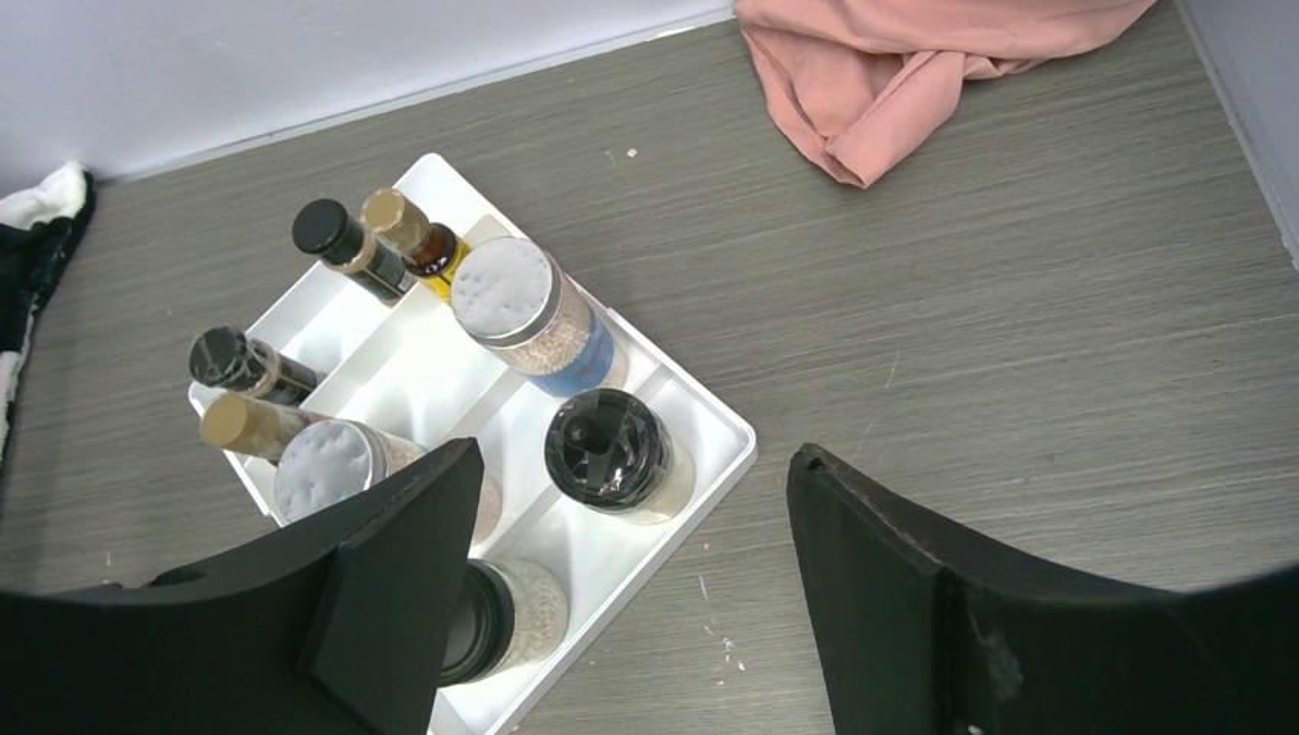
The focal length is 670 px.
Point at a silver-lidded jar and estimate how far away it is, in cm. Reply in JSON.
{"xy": [526, 314], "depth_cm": 32.8}
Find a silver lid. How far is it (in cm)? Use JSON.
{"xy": [331, 463], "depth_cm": 32.7}
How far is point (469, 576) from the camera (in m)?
0.337
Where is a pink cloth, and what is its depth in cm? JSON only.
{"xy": [863, 62], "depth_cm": 46.4}
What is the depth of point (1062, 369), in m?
0.405
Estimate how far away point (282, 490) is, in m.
0.331
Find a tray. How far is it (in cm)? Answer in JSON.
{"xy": [380, 345], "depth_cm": 50.4}
